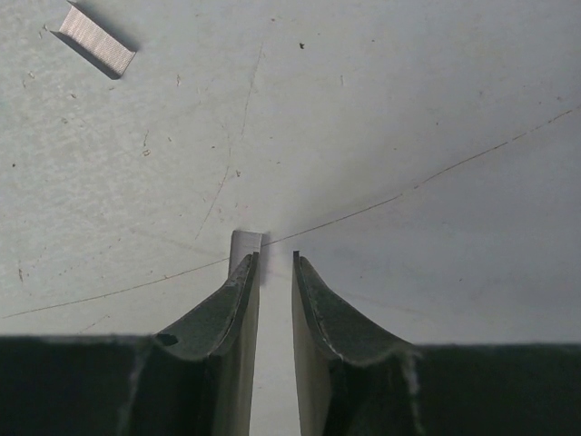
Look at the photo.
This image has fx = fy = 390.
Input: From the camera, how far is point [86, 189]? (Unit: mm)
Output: 159
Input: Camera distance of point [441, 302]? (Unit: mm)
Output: 178
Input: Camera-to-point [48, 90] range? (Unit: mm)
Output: 146
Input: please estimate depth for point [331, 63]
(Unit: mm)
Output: 143
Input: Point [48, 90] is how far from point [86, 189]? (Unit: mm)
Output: 40
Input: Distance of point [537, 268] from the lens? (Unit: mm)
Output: 173
